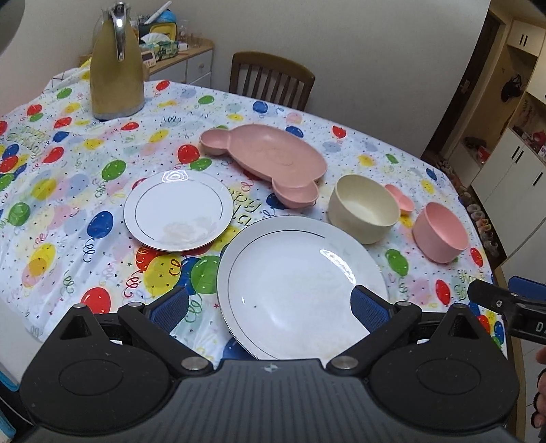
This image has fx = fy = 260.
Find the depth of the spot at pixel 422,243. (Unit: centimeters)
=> Approximately 38.3 cm
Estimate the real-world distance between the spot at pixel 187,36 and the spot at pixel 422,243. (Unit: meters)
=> Approximately 1.310 m
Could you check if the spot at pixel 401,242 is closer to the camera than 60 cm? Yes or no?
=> Yes
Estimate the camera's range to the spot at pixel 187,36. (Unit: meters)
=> Approximately 0.957 m
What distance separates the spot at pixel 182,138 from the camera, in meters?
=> Approximately 0.452 m
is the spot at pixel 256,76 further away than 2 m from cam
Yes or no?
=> No
